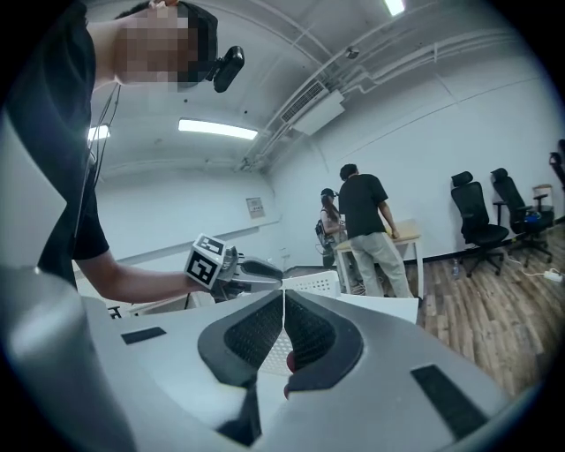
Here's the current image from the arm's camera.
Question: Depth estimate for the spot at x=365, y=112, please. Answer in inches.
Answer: 65.1

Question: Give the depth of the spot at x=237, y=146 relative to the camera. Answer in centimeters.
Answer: 272.3

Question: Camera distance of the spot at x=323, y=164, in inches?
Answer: 99.8

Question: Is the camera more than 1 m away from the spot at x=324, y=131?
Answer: yes

